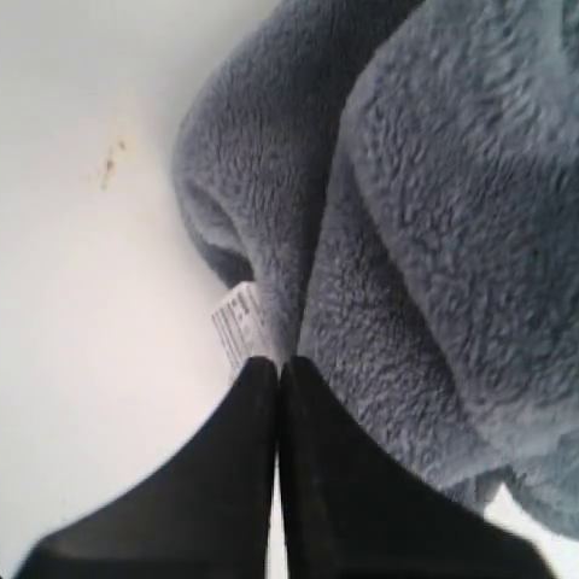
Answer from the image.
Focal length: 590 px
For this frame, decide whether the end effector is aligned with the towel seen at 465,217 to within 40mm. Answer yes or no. no
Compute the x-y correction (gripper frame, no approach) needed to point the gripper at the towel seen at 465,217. 38mm right / 40mm up
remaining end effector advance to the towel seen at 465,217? approximately 16mm
